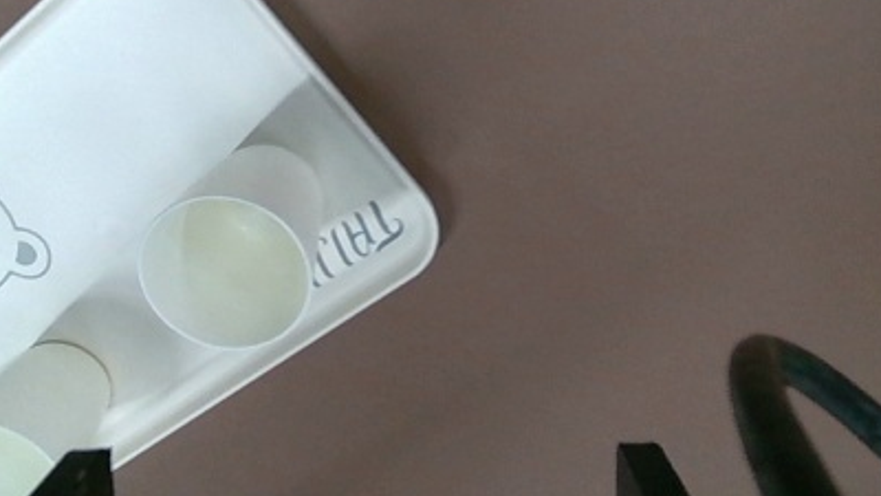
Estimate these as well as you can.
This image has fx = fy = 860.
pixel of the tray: (131, 89)
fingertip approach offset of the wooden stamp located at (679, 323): Not visible.
